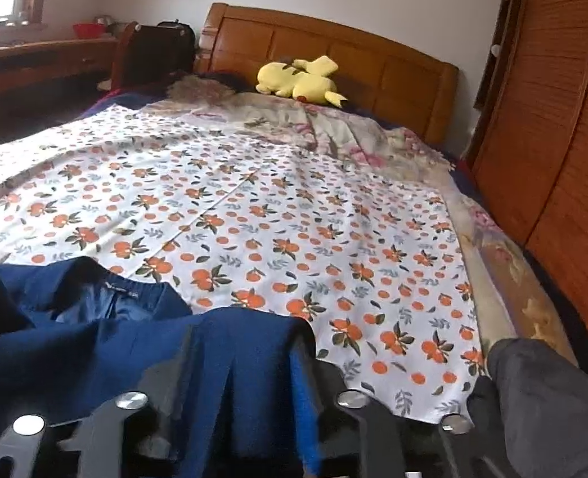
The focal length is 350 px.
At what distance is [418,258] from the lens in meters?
0.660

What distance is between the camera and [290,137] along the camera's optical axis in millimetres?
1267

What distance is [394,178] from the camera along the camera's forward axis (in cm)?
111.3

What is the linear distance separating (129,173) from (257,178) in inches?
11.89

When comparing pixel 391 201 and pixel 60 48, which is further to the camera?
pixel 60 48

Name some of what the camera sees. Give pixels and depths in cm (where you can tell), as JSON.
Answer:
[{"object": "dark navy-blue jacket", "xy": [109, 349]}, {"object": "orange-print bedsheet", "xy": [244, 214], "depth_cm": 64.9}]

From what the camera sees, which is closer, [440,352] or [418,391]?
[418,391]

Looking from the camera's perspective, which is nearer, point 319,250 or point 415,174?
point 319,250

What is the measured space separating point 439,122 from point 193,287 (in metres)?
1.777

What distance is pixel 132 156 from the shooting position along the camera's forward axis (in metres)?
0.755

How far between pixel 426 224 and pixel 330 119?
0.871 meters

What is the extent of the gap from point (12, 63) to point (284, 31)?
1419mm

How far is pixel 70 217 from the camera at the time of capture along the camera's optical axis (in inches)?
19.42

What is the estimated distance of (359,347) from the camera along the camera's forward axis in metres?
0.425

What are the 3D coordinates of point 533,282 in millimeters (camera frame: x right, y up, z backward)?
(521, -87, -608)

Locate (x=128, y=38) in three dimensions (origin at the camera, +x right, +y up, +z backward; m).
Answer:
(-0.623, 0.808, -1.086)

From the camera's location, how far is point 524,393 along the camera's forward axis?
0.842ft

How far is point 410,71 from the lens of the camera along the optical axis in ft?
5.544
